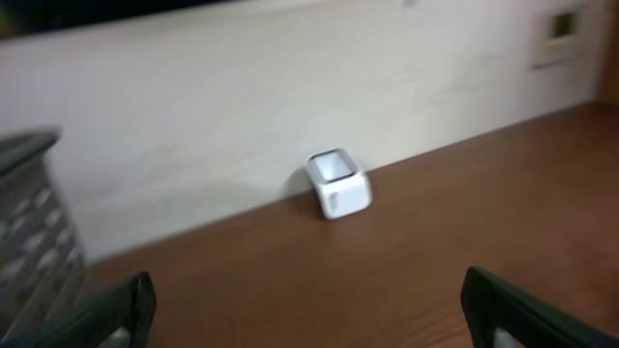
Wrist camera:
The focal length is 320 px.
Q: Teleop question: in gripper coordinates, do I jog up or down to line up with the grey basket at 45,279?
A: down
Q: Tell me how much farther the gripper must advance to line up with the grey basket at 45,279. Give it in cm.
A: 11.8 cm
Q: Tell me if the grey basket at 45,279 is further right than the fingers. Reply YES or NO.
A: NO
